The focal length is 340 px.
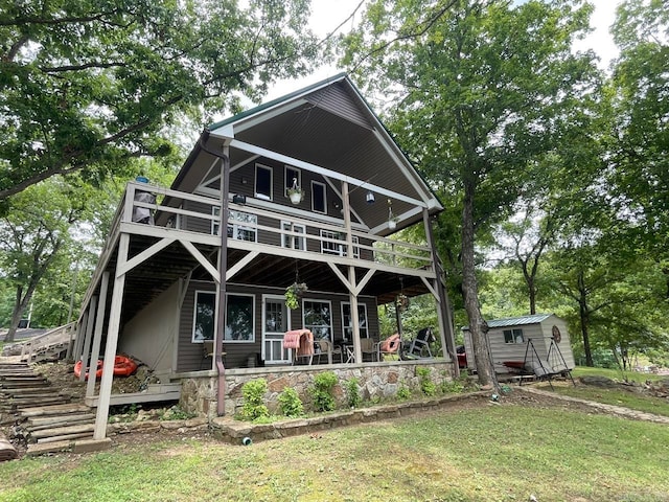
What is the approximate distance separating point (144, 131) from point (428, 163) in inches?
387

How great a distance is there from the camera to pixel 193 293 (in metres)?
10.0

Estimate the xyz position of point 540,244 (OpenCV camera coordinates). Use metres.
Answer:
(11.33, -0.37, 18.88)

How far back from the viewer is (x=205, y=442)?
548cm

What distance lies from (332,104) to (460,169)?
5167mm

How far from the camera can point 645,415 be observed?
8305 millimetres

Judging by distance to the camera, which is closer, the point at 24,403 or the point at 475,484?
the point at 475,484

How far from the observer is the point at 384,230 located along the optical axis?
14156 millimetres

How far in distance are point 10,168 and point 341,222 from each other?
10222mm

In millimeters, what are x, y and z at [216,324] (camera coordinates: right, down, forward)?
(-2344, 1469, 6855)

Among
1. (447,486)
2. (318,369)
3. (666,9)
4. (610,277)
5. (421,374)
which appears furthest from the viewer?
(610,277)

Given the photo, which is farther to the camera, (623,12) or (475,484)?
(623,12)

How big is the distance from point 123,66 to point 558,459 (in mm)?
12561

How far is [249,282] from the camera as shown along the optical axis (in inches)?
427

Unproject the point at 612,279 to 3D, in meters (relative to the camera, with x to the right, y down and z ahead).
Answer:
(14.71, 1.52, 18.23)

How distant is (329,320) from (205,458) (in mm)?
8143

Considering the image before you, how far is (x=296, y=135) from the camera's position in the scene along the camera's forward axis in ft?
37.5

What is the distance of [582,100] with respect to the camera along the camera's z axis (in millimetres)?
11906

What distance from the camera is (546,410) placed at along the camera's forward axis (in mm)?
8156

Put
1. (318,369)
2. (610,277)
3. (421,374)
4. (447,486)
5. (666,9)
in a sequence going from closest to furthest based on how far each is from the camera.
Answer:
(447,486) < (318,369) < (421,374) < (666,9) < (610,277)

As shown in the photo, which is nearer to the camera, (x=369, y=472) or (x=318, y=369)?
(x=369, y=472)

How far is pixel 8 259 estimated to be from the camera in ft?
74.7

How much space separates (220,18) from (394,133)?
7340 millimetres
